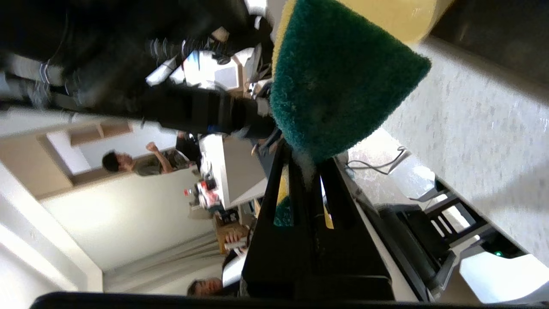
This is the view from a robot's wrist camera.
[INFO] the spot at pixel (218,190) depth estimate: 178.2 cm
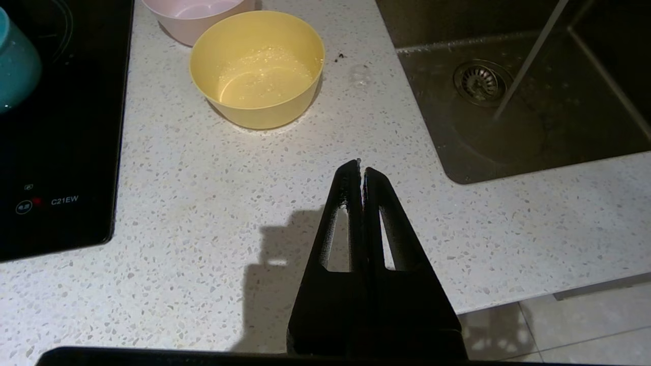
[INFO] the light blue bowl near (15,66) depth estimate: 29.3 cm
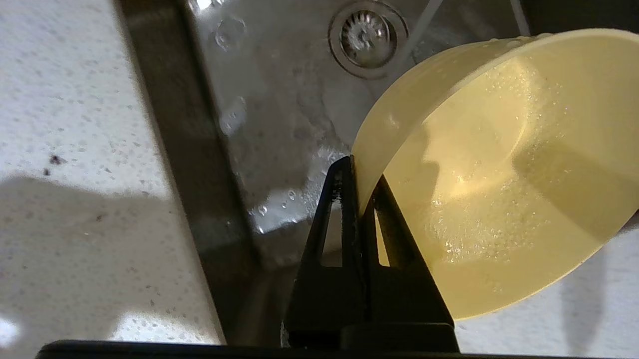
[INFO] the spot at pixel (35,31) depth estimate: 21.2 cm
